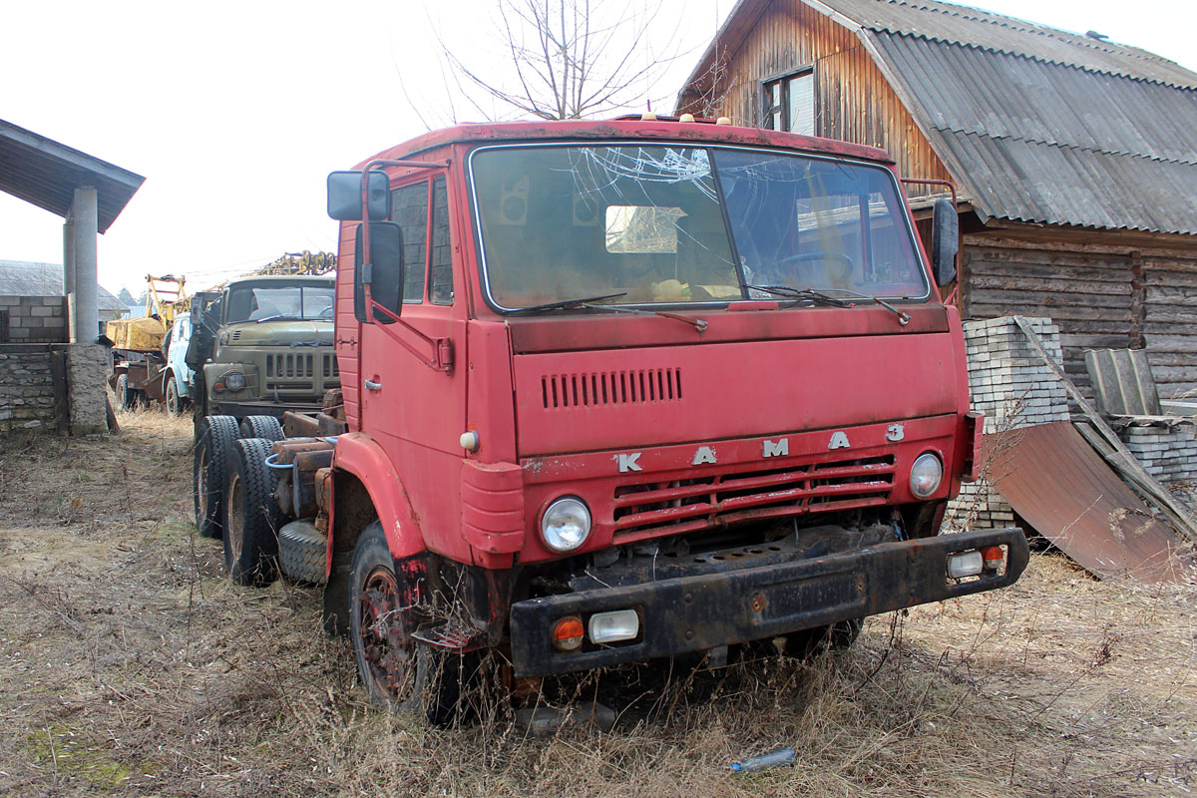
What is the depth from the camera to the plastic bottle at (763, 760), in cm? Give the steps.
Opposite edges: (730, 767), (795, 754)
Real size parallel to the image plane: about 25.5 cm
Apparent size = sqrt((795 - 730)^2 + (767 - 754)^2) = 66 px
Focal length: about 920 px
Depth = focal length * real size / apparent size = 920 * 25.5 / 66 = 355.5 cm
